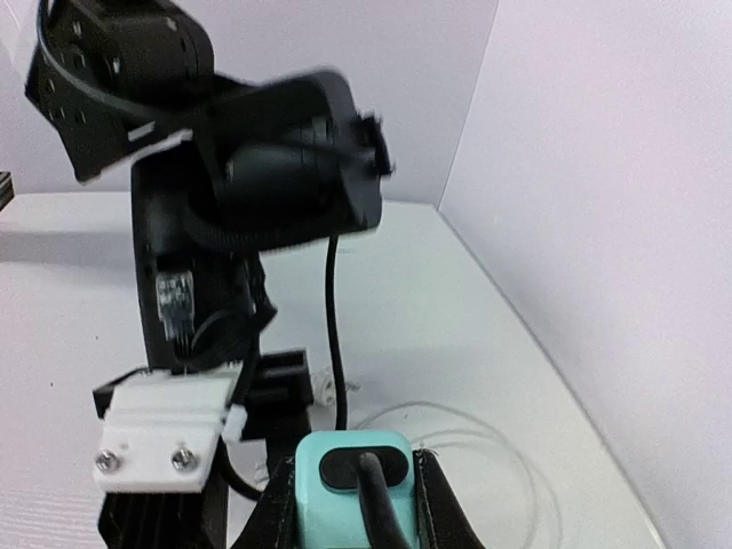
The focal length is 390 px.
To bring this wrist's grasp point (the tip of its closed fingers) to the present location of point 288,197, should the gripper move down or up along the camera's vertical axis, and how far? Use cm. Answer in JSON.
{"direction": "up", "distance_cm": 7.9}

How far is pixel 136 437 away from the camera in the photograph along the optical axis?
0.102 m

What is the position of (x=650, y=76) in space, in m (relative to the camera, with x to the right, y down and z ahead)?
(0.276, -0.188, 0.266)

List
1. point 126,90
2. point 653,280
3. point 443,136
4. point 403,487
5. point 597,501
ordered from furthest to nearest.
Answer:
point 443,136 → point 653,280 → point 597,501 → point 126,90 → point 403,487

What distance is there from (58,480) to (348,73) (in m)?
0.569

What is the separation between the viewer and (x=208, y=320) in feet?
0.499

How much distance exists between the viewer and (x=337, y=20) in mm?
458

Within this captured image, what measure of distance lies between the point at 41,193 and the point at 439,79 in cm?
65.0

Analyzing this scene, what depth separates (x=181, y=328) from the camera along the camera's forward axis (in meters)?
0.146

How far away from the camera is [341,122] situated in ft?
0.420

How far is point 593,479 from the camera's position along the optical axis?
0.268 meters

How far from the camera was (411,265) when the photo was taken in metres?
0.486

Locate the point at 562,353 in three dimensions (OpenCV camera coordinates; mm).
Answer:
(238, 92, 411)

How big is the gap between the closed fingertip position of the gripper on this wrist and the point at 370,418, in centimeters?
21.1

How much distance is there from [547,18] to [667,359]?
1.366 feet

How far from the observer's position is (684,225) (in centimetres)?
25.7

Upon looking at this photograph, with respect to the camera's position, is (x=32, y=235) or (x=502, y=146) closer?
(x=32, y=235)

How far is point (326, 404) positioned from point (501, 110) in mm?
459

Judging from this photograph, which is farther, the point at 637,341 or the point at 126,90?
the point at 637,341

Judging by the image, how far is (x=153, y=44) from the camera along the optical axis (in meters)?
0.125

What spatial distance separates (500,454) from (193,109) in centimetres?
31.4

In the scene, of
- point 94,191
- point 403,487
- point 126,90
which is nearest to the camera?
point 403,487

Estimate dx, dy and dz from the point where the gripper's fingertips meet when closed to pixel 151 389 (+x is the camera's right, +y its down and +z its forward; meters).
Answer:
(-0.074, -0.011, 0.031)

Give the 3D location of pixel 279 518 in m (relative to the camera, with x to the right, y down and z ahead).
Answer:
(-0.015, 0.046, 0.063)

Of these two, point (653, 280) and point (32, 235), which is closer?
point (653, 280)

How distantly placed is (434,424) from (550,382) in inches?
5.82

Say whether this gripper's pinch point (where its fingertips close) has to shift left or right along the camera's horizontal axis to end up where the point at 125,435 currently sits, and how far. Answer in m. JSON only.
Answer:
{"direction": "left", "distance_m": 0.073}
